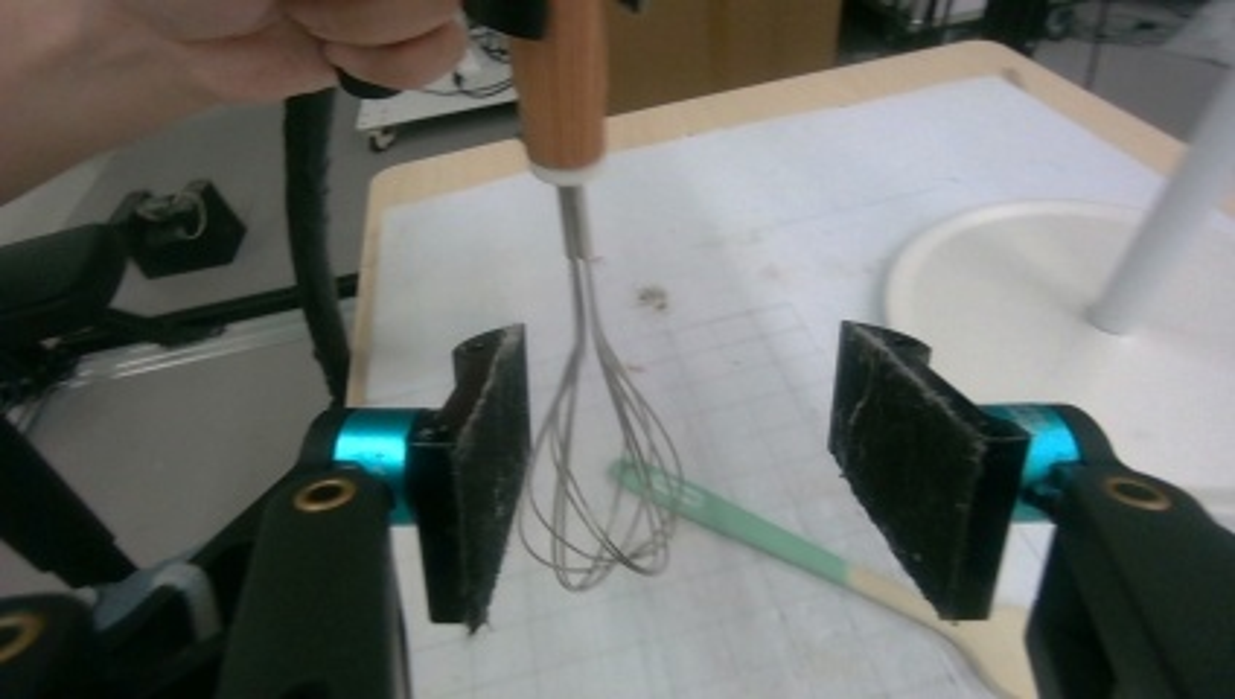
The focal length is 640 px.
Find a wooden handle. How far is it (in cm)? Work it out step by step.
Pixel: (560, 62)
Endpoints: (517, 89), (607, 82)
Apparent size = √((607 − 517)² + (89 − 82)²) = 90 px
True size ≈ 1.5 cm
Depth = focal length × true size / apparent size = 640 × 1.5 / 90 = 10.7 cm
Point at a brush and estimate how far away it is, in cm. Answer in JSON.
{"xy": [988, 642], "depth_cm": 21.9}
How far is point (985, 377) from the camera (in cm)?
29.3
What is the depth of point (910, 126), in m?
0.473
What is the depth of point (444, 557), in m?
0.079
